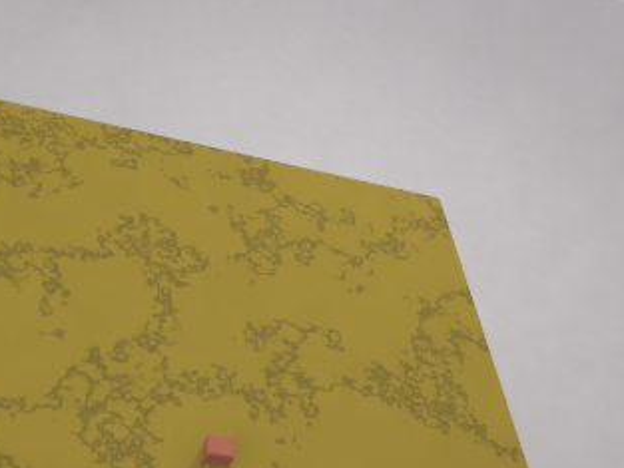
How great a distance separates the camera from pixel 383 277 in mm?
794

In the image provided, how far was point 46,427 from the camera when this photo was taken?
1.643 ft

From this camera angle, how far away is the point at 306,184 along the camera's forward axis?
87.2 centimetres

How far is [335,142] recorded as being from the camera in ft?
8.524

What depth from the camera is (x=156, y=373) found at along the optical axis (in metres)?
0.580

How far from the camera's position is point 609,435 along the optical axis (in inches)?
78.53

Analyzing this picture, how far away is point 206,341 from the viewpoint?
0.628 m

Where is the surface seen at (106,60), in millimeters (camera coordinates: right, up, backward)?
(-761, 637, -2451)

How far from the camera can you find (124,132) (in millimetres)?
815

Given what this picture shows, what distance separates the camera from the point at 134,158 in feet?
2.579
